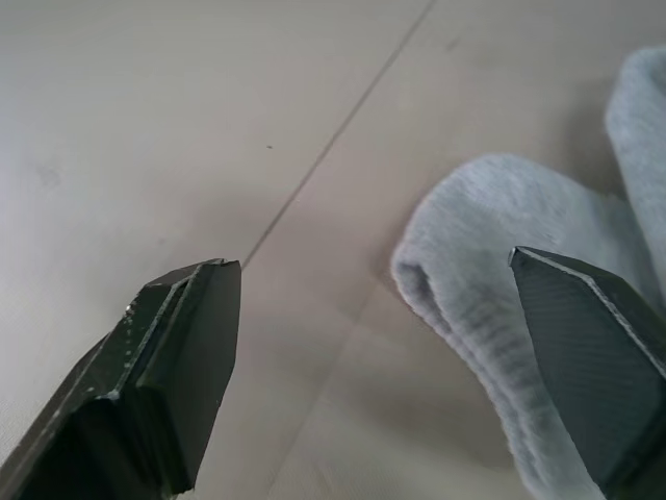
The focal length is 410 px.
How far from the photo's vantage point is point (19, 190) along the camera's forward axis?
0.163 metres

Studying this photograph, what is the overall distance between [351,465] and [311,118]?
127 millimetres

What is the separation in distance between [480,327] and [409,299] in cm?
2.2

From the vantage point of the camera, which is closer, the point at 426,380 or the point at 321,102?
the point at 426,380

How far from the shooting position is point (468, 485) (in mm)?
97

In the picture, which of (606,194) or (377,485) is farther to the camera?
(606,194)

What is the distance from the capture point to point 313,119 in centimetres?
16.9

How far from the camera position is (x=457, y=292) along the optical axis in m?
0.116

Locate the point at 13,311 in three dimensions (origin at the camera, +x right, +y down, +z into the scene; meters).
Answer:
(-0.106, 0.021, 0.134)

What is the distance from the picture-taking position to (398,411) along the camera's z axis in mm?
109

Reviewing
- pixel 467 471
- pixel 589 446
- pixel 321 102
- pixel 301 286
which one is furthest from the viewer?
pixel 321 102

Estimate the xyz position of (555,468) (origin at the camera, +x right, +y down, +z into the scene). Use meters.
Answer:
(0.049, 0.048, 0.089)

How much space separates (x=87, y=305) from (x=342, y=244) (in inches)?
3.37

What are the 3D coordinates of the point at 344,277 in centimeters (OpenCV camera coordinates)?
(0.3, 0.9, 13.1)

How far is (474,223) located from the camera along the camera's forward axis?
0.123 meters

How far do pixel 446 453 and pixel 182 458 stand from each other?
0.067 metres

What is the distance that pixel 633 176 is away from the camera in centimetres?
12.7

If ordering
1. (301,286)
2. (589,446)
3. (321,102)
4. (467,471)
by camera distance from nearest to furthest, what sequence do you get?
1. (589,446)
2. (467,471)
3. (301,286)
4. (321,102)

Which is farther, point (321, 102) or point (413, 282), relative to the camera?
point (321, 102)

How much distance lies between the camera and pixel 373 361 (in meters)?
0.116

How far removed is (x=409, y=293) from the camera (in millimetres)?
122
